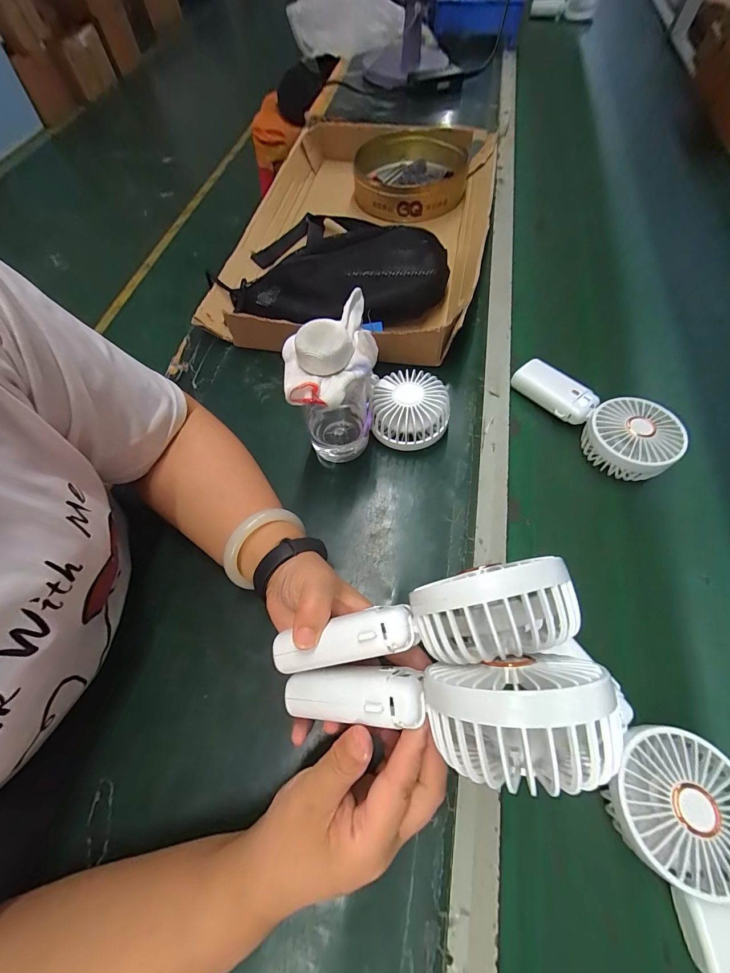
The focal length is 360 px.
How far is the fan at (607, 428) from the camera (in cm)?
40.2
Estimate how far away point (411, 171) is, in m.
0.58
